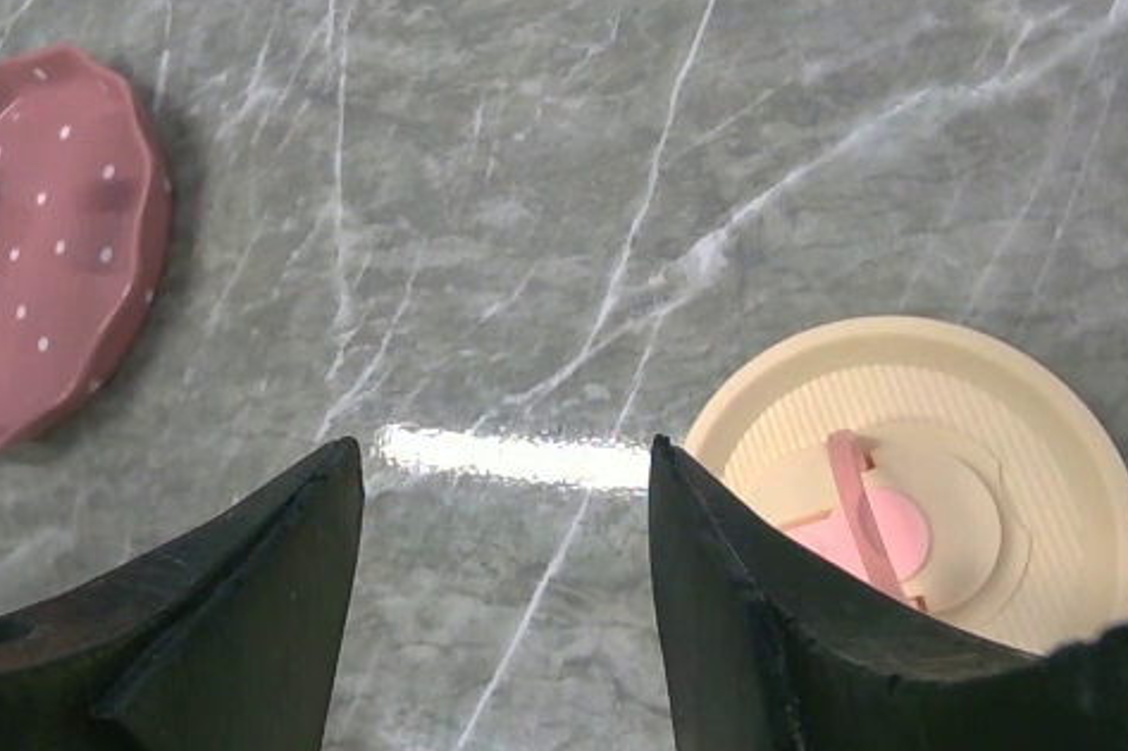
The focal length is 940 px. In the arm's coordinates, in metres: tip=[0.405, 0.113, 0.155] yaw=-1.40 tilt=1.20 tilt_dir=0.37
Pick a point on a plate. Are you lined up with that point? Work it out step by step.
Plate: pixel (15, 256)
Going straight down, the gripper lands at: (748, 531)
Offset right in the image ≈ -0.337 m
Offset up in the image ≈ 0.137 m
Image right, in the arm's axes = (cos(yaw), sin(yaw)) = (cos(-1.40), sin(-1.40)) = (0.170, -0.985)
Image up, in the arm's axes = (-sin(yaw), cos(yaw)) = (0.985, 0.170)
Move = offset right × image right + offset up × image up = -0.337 × (0.170, -0.985) + 0.137 × (0.985, 0.170) = (0.078, 0.355) m
New position = tip + move = (0.405, 0.113) + (0.078, 0.355) = (0.483, 0.468) m
Distance to move = √(0.078² + 0.355²) = 0.363 m
Lined up (within 0.02 m)? 0.363 ≥ 0.02, so no
